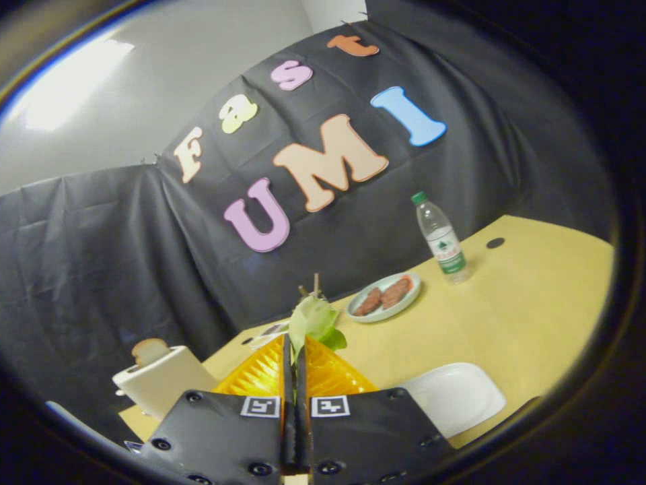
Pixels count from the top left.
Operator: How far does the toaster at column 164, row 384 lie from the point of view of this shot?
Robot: Approximately 26.2 centimetres.
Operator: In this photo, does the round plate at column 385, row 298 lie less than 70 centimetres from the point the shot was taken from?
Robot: Yes.
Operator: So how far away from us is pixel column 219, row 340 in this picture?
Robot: Approximately 92.0 centimetres.
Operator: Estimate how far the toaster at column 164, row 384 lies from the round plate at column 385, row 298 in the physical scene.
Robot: Approximately 56.4 centimetres.
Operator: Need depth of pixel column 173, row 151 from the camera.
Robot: Approximately 107.6 centimetres.
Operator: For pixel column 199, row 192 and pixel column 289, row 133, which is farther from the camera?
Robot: Pixel column 199, row 192.
